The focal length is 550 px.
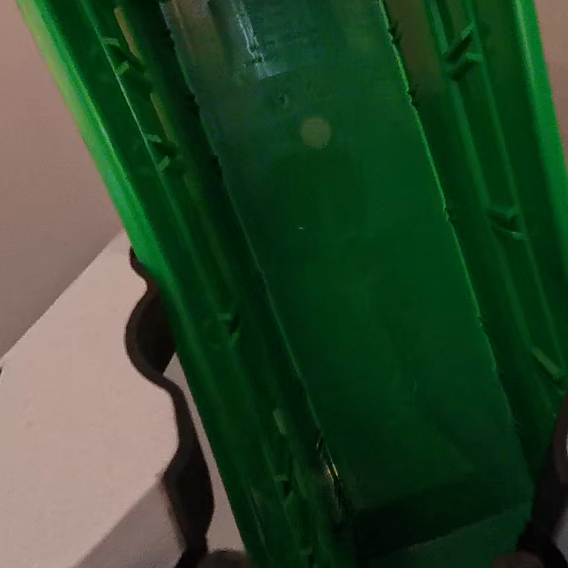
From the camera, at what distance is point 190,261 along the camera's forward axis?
0.13 m

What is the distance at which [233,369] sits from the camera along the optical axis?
0.455ft

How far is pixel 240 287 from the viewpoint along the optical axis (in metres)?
0.17

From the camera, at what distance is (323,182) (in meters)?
0.20

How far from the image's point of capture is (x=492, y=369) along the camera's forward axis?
20.4cm
